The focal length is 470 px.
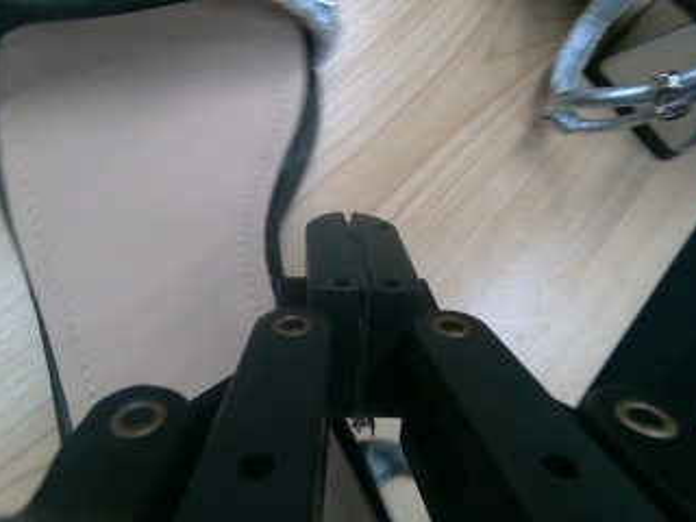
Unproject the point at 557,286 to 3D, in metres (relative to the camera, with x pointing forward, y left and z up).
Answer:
(0.163, -0.070, -0.008)

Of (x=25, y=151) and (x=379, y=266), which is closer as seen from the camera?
(x=379, y=266)

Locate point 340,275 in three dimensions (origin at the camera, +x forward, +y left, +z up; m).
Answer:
(0.087, 0.002, -0.003)

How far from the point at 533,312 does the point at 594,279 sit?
0.093 feet

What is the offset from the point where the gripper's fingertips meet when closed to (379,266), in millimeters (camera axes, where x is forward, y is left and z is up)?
(-21, -4, 1)

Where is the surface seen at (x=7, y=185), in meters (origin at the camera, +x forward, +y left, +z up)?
(0.111, 0.084, 0.019)

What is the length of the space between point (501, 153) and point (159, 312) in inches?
4.79

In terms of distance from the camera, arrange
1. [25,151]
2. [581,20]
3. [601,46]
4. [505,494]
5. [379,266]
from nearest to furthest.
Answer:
[505,494] < [379,266] < [25,151] < [581,20] < [601,46]

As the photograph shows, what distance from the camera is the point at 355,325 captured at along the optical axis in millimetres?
84

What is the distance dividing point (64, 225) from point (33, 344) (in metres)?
0.031

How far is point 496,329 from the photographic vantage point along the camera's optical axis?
152 mm

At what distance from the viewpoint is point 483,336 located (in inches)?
2.99

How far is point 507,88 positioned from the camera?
0.172 meters

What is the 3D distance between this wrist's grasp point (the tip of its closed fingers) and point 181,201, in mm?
51

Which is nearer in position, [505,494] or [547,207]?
[505,494]

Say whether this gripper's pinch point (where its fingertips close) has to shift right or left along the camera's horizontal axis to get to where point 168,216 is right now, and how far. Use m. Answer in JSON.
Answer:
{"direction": "left", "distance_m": 0.050}

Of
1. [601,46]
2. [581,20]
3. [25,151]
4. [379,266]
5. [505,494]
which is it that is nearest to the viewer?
[505,494]

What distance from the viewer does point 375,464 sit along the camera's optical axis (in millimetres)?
124

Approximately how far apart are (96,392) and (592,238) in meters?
0.163

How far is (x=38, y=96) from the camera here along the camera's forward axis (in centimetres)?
11.4

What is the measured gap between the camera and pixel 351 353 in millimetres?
85

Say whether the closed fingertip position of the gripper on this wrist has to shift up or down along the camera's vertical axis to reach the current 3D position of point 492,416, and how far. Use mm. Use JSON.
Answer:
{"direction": "down", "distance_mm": 17}

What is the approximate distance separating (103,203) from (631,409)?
11.8 centimetres

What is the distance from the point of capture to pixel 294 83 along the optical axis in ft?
0.440

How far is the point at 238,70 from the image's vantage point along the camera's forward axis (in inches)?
5.14

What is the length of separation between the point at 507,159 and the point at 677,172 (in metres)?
0.076
